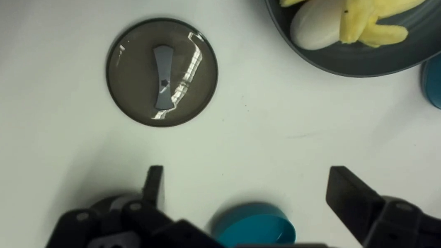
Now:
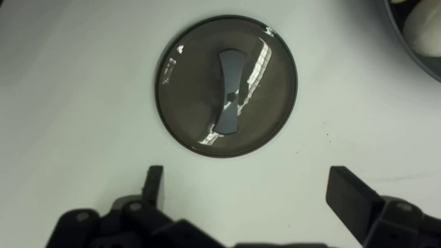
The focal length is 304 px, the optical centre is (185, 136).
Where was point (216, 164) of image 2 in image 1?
[160, 132]
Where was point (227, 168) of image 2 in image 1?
[170, 135]
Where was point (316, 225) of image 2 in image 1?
[243, 174]
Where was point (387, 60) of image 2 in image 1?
[286, 48]
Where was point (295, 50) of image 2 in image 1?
[214, 44]
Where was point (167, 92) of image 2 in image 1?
[117, 80]
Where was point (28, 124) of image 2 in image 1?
[8, 108]
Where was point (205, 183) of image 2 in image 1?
[153, 146]
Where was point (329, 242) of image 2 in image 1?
[254, 186]
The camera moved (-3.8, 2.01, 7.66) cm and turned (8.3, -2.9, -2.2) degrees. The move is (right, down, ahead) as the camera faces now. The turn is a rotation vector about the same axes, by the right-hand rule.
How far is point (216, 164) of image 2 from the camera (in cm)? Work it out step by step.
In image 1: (160, 132)
Lens distortion: small
Without the rotation = (160, 132) rotated by (-8.3, 2.9, 2.2) degrees = (175, 176)
Shift in x = 175 − 216 = -41 px
Pixels from centre = 175 − 185 = -10 px
Depth = (focal length × move right − pixels from centre × move ahead) / shift = (304 × (-3.8) − (-10) × 7.66) / (-41) = (-1155.2 − (-76.6)) / (-41) = -1078.6 / (-41) = 26.3 cm
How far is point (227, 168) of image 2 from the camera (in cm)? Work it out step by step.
In image 1: (170, 135)
Lens distortion: small
Without the rotation = (170, 135) rotated by (-8.3, 2.9, 2.2) degrees = (185, 179)
Shift in x = 185 − 227 = -42 px
Pixels from centre = 185 − 185 = 0 px
Depth = (focal length × move right − pixels from centre × move ahead) / shift = (304 × (-3.8) − 0 × 7.66) / (-42) = (-1155.2 − 0) / (-42) = -1155.2 / (-42) = 27.5 cm
